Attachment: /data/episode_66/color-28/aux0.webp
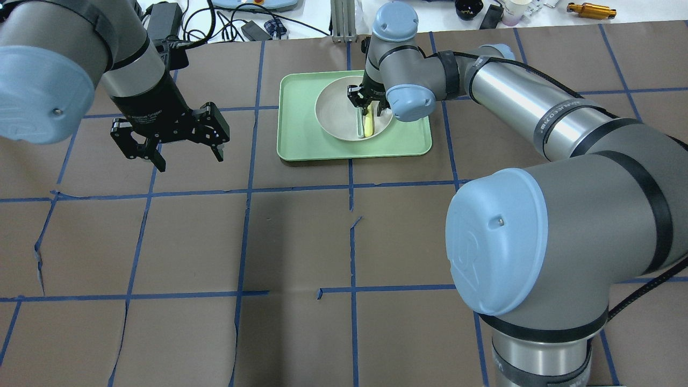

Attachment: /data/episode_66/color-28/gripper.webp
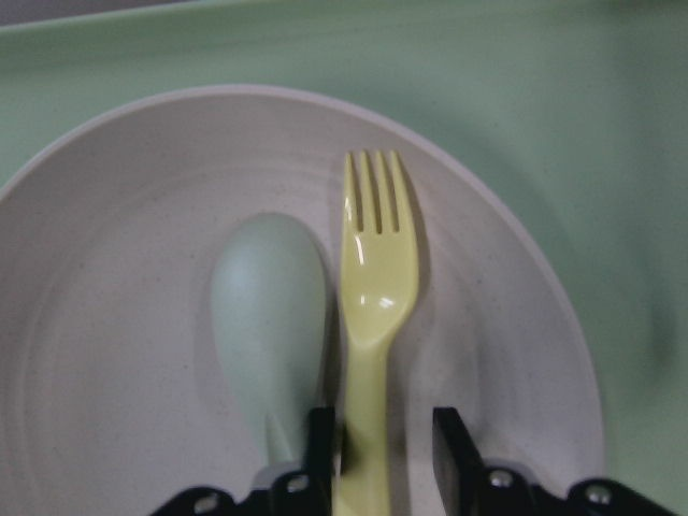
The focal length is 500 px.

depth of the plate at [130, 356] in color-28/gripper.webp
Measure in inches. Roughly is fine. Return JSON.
{"answer_in": 7}
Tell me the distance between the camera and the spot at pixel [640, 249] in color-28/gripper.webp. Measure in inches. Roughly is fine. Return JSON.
{"answer_in": 6}
